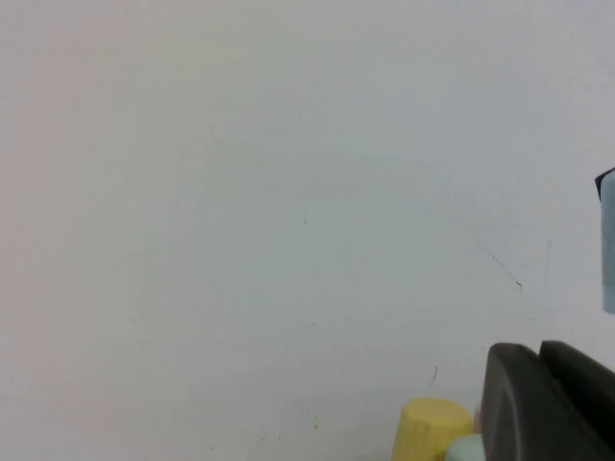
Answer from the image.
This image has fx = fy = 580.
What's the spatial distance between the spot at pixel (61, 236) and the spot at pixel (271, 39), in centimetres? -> 26.7 centimetres.
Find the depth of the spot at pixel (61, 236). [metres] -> 0.526 metres.
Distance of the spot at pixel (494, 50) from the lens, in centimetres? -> 64.4 centimetres.
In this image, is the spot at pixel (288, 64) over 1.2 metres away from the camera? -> Nope.
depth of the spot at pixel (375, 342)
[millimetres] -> 649 millimetres.
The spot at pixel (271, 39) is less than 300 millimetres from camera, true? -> Nope.
